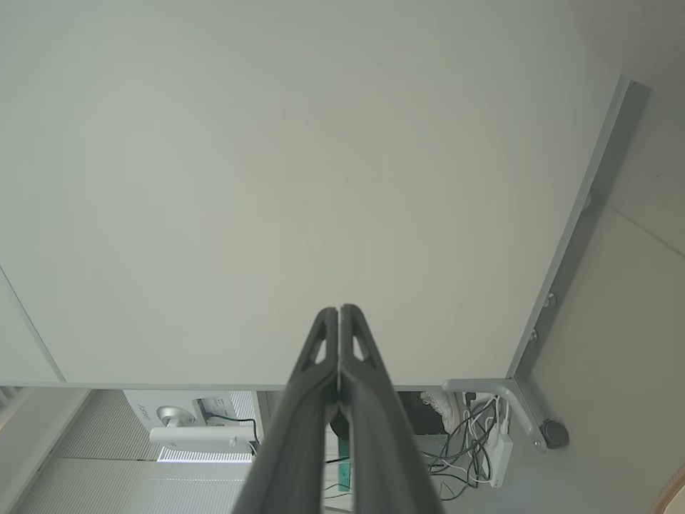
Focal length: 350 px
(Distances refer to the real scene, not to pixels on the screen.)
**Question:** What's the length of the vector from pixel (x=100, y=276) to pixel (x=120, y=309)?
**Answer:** 9.0 cm

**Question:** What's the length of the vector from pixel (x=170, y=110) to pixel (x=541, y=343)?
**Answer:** 99.7 cm

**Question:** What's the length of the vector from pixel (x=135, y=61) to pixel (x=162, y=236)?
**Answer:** 30.4 cm

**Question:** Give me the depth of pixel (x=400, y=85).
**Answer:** 59.8 cm

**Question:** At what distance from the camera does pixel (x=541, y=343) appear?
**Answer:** 91.6 cm

